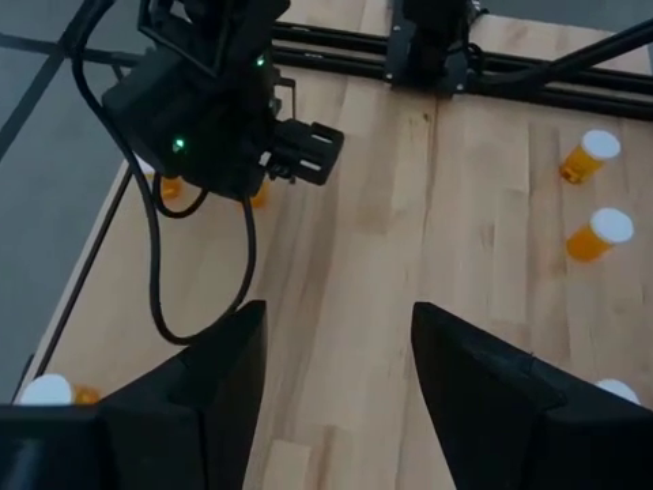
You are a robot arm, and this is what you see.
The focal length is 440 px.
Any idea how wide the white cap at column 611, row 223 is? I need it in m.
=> I'd estimate 0.048 meters.
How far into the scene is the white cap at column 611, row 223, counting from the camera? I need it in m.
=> Estimated at 0.508 meters.
